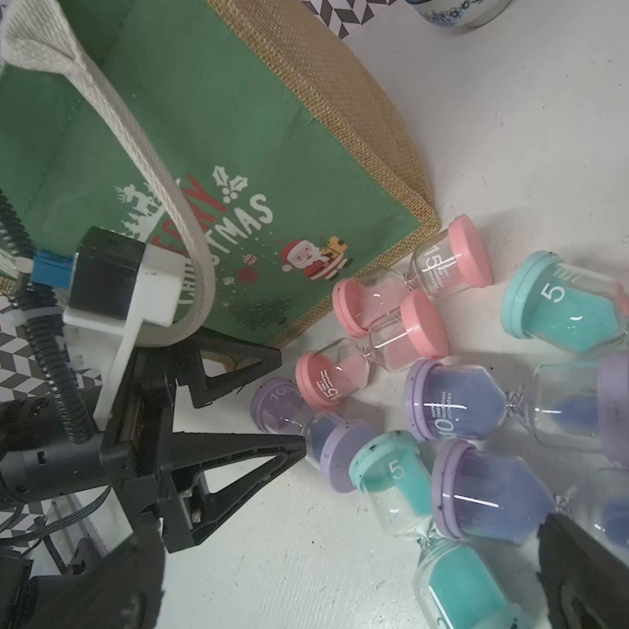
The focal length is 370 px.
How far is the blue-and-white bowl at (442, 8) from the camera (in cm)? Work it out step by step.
Real size ~ 8.3 cm
Edges: (412, 5), (506, 5)
Size in pixels = 506 - 412 = 94 px
Distance = focal length * real size / size in pixels = 370 * 8.3 / 94 = 32.7 cm
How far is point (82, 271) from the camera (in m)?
0.17
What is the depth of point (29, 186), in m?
0.20
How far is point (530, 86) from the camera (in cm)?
28.5
